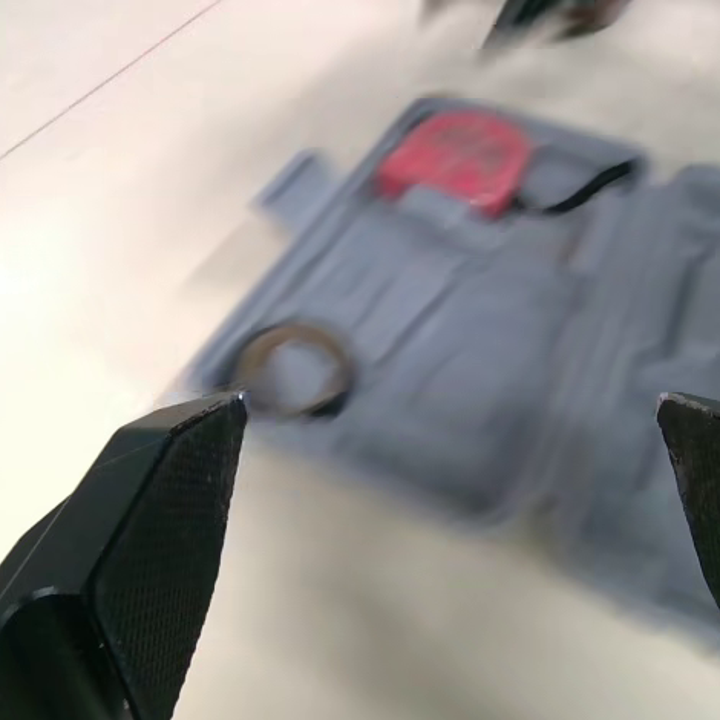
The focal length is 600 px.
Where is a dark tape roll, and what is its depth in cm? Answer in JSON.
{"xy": [256, 351], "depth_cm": 22.1}
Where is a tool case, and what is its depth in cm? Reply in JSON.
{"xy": [518, 340], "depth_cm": 22.4}
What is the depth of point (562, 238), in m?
0.252
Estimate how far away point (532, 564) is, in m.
0.182
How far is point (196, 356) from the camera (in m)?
0.212
